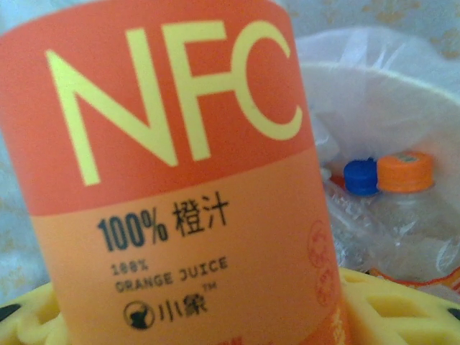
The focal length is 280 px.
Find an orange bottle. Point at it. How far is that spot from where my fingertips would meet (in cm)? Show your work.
Where the fingertips would meet: at (234, 275), depth ≈ 9.3 cm
Orange bottle: at (155, 123), depth ≈ 4.8 cm
Ahead = object depth - fingertip depth = 4.8 - 9.3 = -4.5 cm
Right of the fingertips ≈ -1.4 cm
Down from the fingertips ≈ -4.3 cm
Total distance = √(ahead² + right² + down²) = √((-4.5)² + (-1.4)² + (-4.3)²) = 6.4 cm
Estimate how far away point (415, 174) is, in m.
0.167
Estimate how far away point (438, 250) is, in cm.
16.9
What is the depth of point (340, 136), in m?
0.214
